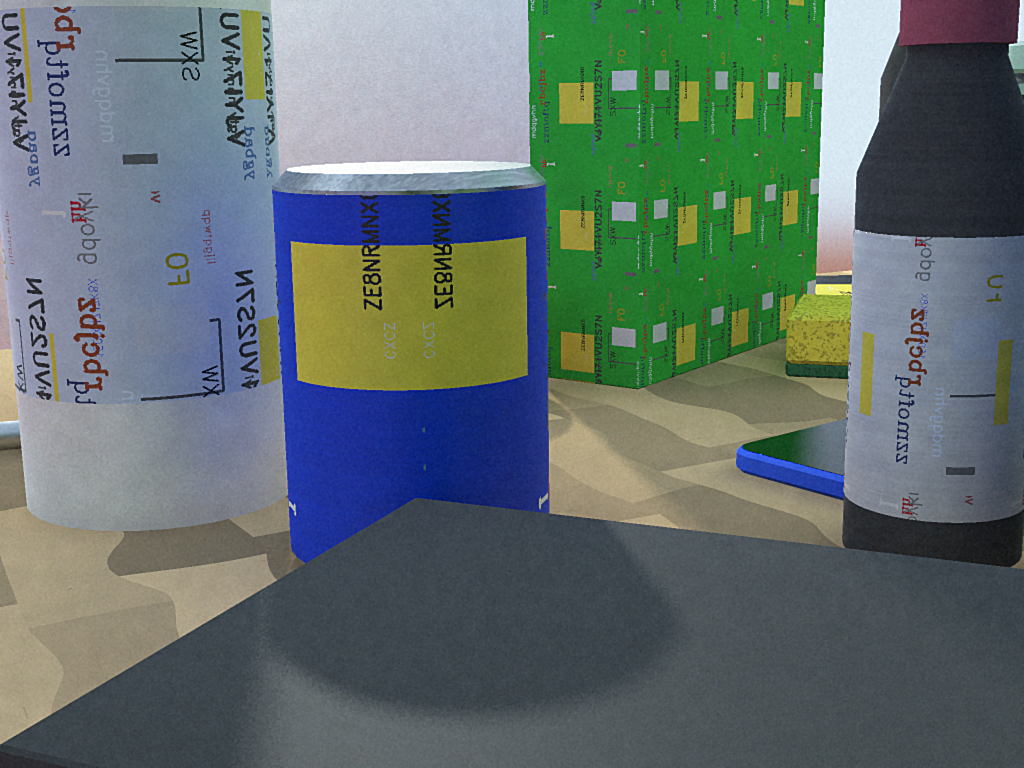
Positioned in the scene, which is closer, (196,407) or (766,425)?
(196,407)

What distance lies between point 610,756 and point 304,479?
0.560ft

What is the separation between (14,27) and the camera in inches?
14.98

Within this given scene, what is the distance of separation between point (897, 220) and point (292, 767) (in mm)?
222

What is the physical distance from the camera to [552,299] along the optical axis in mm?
610

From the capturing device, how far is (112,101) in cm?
37.9

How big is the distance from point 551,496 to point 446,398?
0.108 meters

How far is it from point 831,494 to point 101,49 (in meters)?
0.260

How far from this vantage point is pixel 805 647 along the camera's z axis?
240 mm

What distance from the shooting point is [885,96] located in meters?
0.902

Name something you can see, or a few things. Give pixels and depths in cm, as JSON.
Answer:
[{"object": "bottle", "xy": [941, 298], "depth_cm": 34.3}]

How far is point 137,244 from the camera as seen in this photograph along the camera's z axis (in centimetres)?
38.8

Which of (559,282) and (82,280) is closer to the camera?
(82,280)

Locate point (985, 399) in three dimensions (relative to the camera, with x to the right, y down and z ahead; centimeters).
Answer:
(12.4, 0.4, 34.7)

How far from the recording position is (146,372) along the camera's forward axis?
0.396m

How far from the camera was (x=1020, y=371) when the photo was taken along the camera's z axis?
1.150 ft

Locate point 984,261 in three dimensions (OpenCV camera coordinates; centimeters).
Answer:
(12.1, -3.1, 33.9)

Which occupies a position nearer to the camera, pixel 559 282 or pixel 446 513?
pixel 446 513
